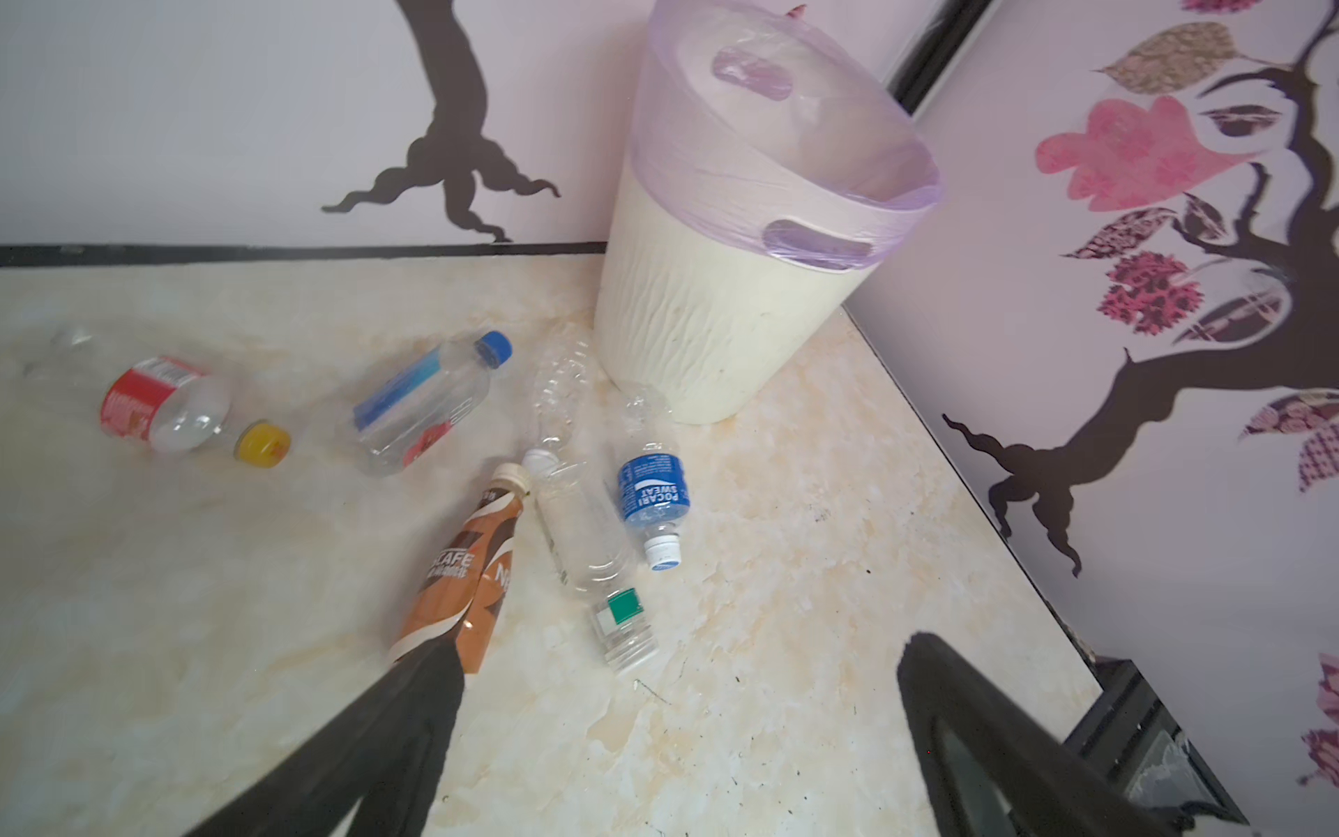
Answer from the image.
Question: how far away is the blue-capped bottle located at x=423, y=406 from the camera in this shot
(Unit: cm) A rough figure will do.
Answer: ~40 centimetres

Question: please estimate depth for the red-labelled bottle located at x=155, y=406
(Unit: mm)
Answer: ~315 millimetres

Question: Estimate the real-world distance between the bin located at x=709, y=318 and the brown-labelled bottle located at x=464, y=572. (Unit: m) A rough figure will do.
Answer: ~0.26 metres

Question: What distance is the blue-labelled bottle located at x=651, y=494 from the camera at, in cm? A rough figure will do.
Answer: ~41 centimetres

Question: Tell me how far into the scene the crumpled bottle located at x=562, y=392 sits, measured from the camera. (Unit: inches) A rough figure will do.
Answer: ~20 inches

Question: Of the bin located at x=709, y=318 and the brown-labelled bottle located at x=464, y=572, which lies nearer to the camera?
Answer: the brown-labelled bottle

